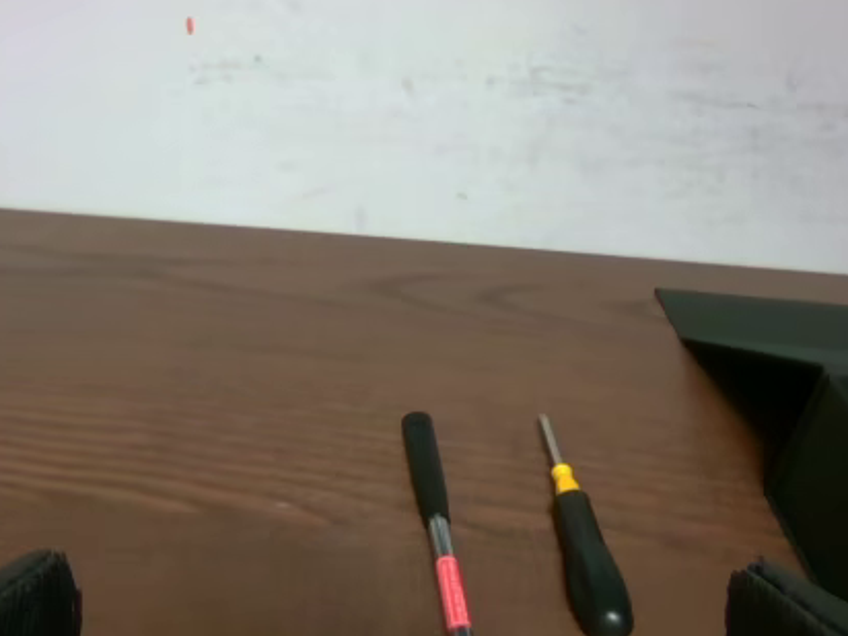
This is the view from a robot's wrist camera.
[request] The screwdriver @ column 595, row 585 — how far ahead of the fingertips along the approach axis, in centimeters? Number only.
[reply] 13.8
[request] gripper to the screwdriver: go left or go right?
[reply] right
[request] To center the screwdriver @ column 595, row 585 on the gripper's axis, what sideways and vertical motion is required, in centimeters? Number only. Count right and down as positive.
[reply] 8.0, 13.7
